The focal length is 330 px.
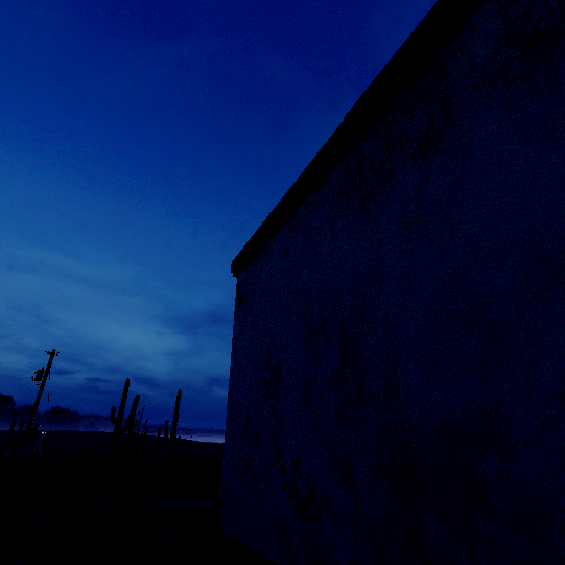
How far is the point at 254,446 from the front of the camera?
136 inches

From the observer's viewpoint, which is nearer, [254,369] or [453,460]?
[453,460]

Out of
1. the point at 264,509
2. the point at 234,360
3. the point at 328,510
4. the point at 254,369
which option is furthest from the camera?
the point at 234,360

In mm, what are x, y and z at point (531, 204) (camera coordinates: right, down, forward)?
(1099, -348, 1478)

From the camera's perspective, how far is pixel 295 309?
3270 millimetres

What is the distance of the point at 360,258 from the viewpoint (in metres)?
2.50

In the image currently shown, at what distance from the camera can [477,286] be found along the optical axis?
5.35 feet

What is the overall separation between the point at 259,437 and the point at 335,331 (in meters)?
1.54

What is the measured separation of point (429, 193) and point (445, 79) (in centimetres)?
76

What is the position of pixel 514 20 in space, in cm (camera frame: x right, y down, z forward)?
(123, -139, 172)

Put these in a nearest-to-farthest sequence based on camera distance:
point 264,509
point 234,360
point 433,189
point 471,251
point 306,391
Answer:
point 471,251, point 433,189, point 306,391, point 264,509, point 234,360

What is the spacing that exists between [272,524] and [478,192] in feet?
9.60

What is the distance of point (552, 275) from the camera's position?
1.36 metres

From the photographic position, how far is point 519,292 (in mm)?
1455

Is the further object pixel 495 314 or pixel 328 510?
pixel 328 510

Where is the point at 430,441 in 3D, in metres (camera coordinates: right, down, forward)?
(0.74, 0.78, 1.70)

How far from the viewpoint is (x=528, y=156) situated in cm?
152

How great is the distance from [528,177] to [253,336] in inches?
125

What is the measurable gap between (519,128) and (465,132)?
32cm

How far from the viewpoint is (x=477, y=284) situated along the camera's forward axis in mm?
1633

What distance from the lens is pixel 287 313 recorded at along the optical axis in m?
3.39

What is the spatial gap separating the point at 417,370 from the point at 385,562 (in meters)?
0.99

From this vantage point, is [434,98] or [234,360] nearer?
[434,98]
